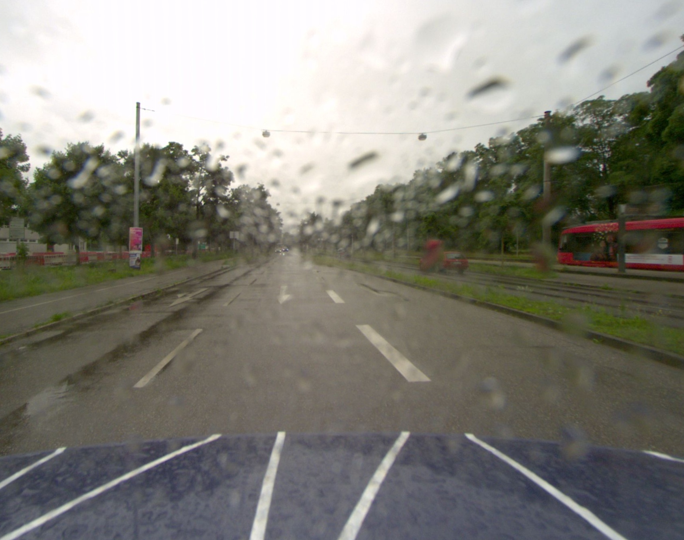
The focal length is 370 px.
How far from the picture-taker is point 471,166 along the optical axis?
71.7 m

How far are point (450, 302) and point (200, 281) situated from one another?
12560mm

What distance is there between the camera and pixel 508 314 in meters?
8.72

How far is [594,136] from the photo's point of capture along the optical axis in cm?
4044

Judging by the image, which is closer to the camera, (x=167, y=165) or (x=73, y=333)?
(x=73, y=333)

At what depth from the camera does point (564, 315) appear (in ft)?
28.8

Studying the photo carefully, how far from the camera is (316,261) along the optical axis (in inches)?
1339

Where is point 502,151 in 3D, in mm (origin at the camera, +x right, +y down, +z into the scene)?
(24623, -19031, 62450)

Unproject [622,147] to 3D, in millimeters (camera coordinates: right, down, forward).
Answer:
(26295, -11899, 39671)

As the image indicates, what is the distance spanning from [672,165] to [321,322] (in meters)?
30.0

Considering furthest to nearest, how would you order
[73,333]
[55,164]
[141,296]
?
[55,164], [141,296], [73,333]

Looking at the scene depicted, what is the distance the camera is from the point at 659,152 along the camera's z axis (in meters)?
36.5

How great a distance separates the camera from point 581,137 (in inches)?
1719

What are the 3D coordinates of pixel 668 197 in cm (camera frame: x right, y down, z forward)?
(2731, -639, 3625)

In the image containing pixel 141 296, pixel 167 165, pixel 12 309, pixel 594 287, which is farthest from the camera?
pixel 167 165

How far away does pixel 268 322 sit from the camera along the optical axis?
817 cm

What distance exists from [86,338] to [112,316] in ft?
8.33

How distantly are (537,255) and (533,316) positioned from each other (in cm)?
4087

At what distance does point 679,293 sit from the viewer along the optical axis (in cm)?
1516

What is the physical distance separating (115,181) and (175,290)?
17717 mm

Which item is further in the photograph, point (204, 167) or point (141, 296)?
point (204, 167)

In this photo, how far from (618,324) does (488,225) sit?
18.7 metres

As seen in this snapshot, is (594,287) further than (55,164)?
No
